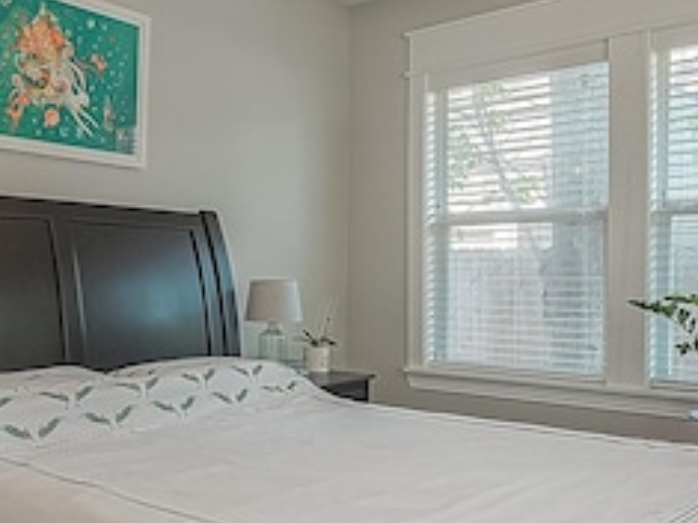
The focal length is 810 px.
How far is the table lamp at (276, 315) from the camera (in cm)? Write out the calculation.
Opposite edges: (273, 277), (273, 361)
Actual size ≈ 36.7 cm
Size in pixels = 361 − 277 = 84 px
Distance from the camera = focal length × actual size / size in pixels = 810 × 36.7 / 84 = 353.9 cm
